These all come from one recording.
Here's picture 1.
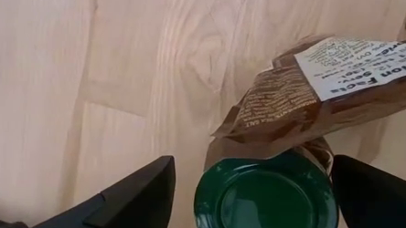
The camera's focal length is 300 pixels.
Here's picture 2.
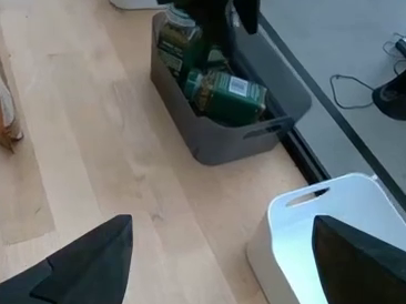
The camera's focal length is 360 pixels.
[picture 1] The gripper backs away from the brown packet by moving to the left.
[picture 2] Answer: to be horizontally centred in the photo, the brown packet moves right.
